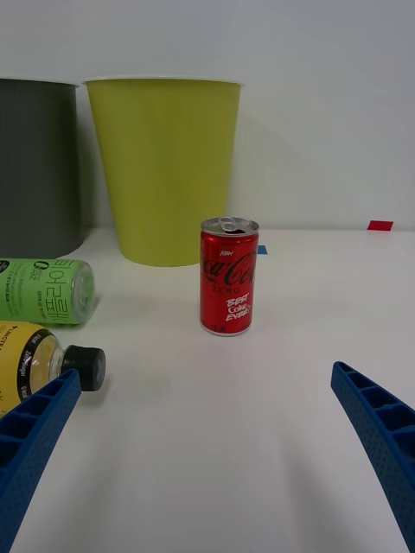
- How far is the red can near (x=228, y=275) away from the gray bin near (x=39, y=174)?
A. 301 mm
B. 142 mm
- A
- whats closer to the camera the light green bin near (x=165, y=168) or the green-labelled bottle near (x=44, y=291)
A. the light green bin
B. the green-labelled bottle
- B
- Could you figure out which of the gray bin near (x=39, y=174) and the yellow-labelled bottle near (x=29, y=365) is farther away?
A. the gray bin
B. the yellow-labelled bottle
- A
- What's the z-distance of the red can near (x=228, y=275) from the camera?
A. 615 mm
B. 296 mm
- B
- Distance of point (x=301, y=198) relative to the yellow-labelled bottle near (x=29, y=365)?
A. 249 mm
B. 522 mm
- B
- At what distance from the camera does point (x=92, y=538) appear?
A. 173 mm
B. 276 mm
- A
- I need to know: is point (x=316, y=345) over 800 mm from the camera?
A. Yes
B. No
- B
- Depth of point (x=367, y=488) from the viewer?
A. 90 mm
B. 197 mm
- B
